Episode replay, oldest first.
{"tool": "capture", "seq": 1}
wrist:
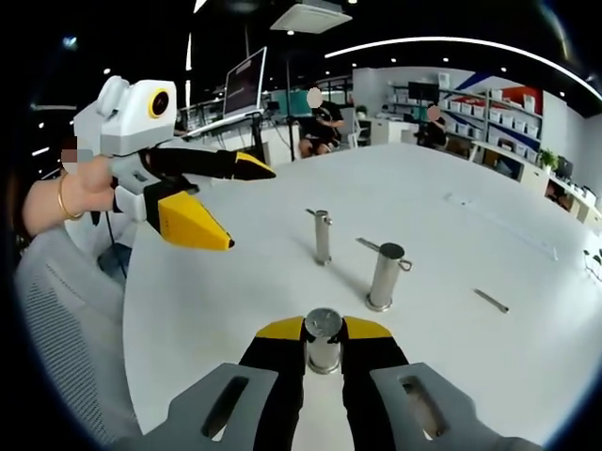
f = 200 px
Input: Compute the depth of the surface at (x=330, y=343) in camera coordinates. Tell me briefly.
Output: About 9.4 cm.
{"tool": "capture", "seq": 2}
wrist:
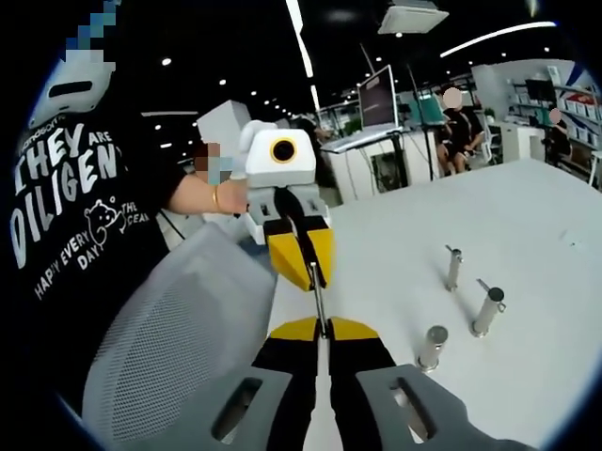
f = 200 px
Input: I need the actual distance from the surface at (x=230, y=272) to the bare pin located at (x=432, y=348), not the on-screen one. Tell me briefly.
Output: 29.9 cm or so.
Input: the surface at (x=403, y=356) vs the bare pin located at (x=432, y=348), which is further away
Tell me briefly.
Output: The surface at (x=403, y=356), by depth.
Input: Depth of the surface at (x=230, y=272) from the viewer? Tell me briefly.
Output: 30.5 cm, roughly.
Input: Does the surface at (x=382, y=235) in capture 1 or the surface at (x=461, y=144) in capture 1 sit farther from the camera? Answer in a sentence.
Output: The farther one is the surface at (x=461, y=144) in capture 1.
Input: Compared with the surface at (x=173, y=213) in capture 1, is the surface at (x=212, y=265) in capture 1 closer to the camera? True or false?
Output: False
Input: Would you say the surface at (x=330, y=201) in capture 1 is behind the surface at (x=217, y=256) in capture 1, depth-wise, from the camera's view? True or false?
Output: True
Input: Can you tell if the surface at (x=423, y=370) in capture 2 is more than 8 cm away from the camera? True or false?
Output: True
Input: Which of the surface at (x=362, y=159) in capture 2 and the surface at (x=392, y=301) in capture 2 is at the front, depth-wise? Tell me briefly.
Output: Looks like the surface at (x=392, y=301) in capture 2.
